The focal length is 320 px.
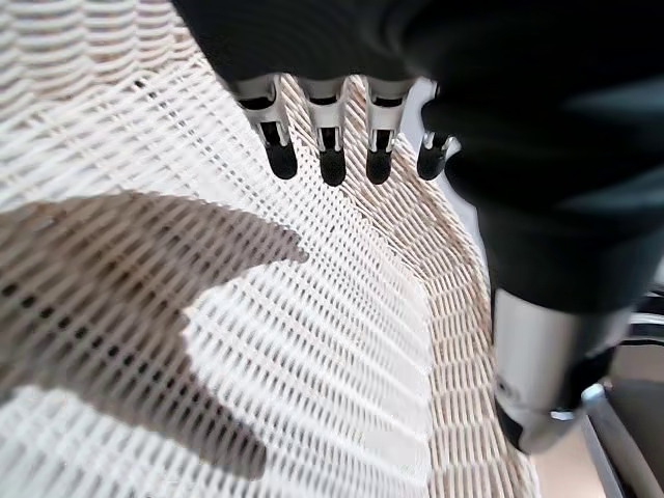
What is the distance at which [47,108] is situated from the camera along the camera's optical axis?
12.5 centimetres

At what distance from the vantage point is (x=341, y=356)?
195 mm

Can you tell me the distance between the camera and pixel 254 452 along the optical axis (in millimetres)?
133

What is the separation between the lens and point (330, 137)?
0.13m

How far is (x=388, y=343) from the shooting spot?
235 mm

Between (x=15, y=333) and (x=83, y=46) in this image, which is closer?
(x=15, y=333)

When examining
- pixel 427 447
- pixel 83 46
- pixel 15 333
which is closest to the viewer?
pixel 15 333

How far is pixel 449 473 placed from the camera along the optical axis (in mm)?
204

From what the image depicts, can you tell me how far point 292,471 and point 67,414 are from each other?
88 mm

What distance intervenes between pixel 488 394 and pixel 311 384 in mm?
136

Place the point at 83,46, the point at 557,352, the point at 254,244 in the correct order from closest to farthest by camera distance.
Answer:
the point at 557,352 < the point at 83,46 < the point at 254,244

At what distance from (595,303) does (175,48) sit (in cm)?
22.0

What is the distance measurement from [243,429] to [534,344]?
0.11m

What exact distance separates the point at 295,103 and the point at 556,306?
0.24m

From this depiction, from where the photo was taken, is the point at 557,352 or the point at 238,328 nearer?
the point at 557,352

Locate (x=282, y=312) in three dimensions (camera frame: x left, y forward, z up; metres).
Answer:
(0.030, 0.173, -0.024)

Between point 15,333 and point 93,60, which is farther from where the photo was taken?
point 93,60

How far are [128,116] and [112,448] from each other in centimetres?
13.7

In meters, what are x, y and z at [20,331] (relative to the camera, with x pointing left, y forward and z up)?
(0.094, 0.095, -0.019)

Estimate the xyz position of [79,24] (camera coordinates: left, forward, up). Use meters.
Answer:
(0.097, 0.120, 0.091)

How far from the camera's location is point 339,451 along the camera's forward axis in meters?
0.17

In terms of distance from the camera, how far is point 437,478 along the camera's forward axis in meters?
0.20

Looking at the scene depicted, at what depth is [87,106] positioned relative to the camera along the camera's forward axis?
0.14 metres
